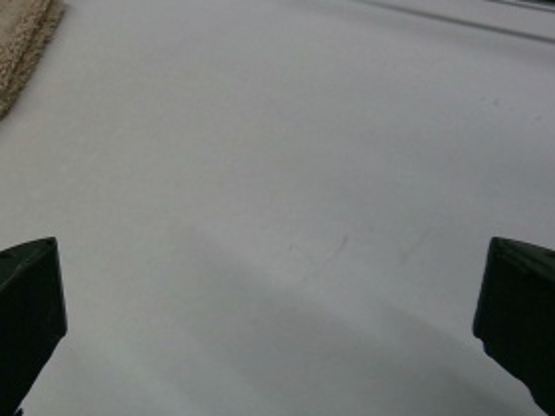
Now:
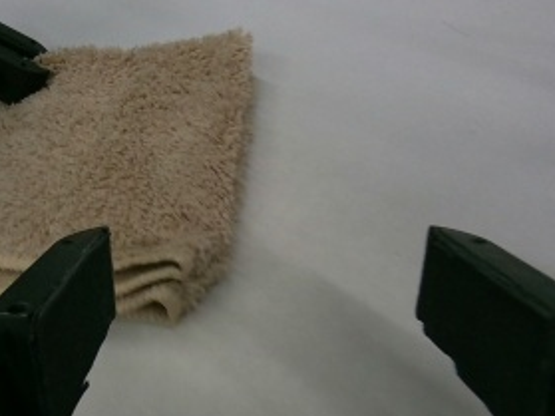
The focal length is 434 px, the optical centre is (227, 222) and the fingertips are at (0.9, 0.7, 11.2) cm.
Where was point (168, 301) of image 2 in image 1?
out of view
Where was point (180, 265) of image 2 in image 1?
out of view
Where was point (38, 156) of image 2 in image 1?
out of view
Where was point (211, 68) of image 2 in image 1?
out of view
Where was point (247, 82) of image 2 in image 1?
[47, 1]
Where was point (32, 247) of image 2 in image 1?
out of view
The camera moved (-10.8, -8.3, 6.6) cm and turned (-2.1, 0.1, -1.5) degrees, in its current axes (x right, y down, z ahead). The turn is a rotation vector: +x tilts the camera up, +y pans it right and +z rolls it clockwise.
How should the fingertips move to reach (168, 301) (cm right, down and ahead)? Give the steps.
Same point in image 1: out of view, so can't triangulate
Depth: about 13.8 cm
Right of the camera = (x - centre x) * depth / focal length = (168 - 227) * 13.8 / 434 = -1.9 cm
Down from the camera = (y - centre y) * depth / focal length = (301 - 222) * 13.8 / 434 = 2.5 cm
From the fingertips = (right, down, depth) - fingertips = (-1.9, 2.5, 13.8) - (0.9, 0.7, 11.2) = (-2.8, 1.8, 2.6) cm
Is that point where the fingertips would close? no
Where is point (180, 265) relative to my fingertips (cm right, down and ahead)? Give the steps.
Same point in image 1: out of view, so can't triangulate
Depth: about 13.8 cm
Right of the camera = (x - centre x) * depth / focal length = (180 - 227) * 13.8 / 434 = -1.5 cm
Down from the camera = (y - centre y) * depth / focal length = (265 - 222) * 13.8 / 434 = 1.4 cm
From the fingertips = (right, down, depth) - fingertips = (-1.5, 1.4, 13.8) - (0.9, 0.7, 11.2) = (-2.4, 0.7, 2.6) cm
Is that point where the fingertips would close? no
